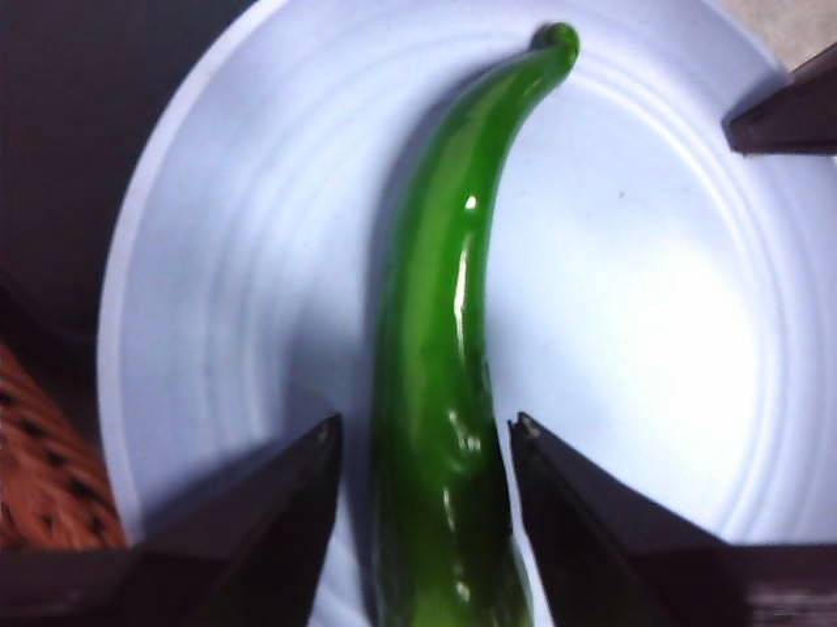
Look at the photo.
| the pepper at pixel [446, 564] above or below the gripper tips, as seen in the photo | Below |
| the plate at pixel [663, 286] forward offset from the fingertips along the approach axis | 5.8 cm |
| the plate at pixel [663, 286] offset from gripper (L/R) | Right: 7.2 cm |
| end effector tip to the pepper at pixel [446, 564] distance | 2.8 cm |
